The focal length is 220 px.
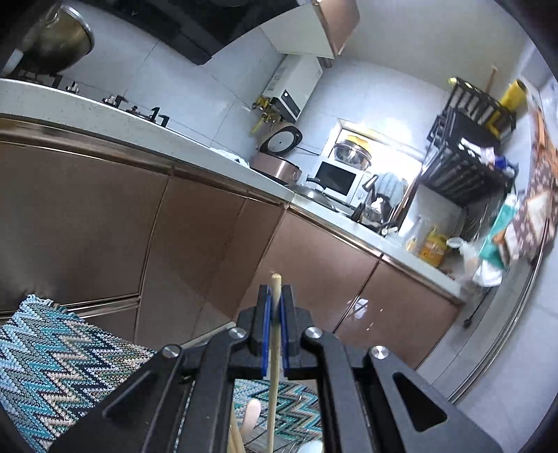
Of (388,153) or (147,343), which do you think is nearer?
(147,343)

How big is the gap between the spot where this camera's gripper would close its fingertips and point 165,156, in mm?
345

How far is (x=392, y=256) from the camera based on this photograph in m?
0.730

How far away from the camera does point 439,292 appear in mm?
644

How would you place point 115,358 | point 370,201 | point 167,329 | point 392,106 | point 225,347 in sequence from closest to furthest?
point 225,347 < point 115,358 < point 167,329 < point 370,201 < point 392,106

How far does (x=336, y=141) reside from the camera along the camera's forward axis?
140.6cm

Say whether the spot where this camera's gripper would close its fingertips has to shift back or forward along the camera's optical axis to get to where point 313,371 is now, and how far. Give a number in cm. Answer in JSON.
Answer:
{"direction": "back", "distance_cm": 6.5}

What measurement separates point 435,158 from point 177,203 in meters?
1.055

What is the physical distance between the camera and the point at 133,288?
409 mm

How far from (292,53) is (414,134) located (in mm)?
987

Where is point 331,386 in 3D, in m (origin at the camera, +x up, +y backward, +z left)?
(-0.045, -0.050, -0.016)

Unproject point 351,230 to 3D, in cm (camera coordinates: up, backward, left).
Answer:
(1.7, -79.9, -29.1)

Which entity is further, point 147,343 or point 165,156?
point 147,343

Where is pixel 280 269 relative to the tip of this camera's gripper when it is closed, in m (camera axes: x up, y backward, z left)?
(-0.114, -0.793, -0.021)

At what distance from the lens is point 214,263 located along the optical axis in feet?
2.175

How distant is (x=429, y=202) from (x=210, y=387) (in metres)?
1.472

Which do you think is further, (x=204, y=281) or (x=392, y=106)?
(x=392, y=106)

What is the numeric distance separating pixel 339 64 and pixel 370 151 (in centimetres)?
87.7

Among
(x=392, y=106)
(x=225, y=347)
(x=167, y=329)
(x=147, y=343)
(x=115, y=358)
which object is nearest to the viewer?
(x=225, y=347)

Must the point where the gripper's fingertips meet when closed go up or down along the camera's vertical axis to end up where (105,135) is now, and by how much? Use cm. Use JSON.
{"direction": "up", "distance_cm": 18.2}

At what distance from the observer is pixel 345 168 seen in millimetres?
1307

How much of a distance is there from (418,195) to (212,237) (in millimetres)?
1245

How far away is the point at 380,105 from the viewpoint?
1232mm

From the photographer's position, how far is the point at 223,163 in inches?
18.56

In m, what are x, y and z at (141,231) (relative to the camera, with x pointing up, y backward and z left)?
(0.007, -0.373, 0.274)

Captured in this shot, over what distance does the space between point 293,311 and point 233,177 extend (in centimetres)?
48.4

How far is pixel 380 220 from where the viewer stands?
1.175m
